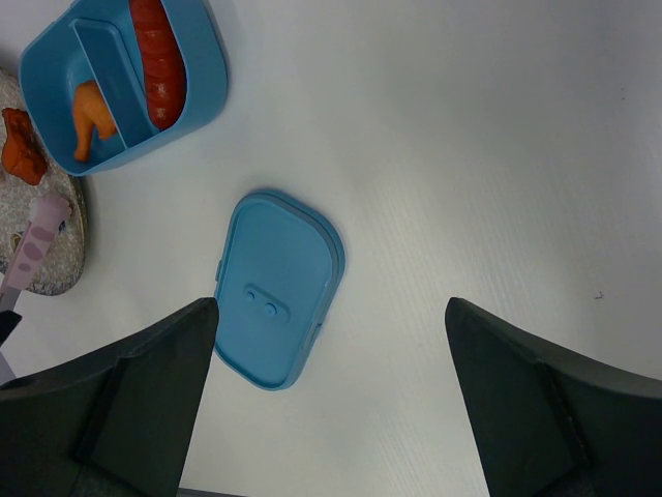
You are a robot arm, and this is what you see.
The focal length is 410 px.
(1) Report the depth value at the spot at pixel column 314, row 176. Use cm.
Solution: approximately 28.1 cm
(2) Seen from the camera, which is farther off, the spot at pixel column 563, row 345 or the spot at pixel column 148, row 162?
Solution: the spot at pixel column 148, row 162
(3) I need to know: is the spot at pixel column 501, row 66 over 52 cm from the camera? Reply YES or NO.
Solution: NO
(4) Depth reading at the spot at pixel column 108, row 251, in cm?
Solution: approximately 42.9 cm
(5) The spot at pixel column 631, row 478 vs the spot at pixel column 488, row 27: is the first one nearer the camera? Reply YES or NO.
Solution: YES
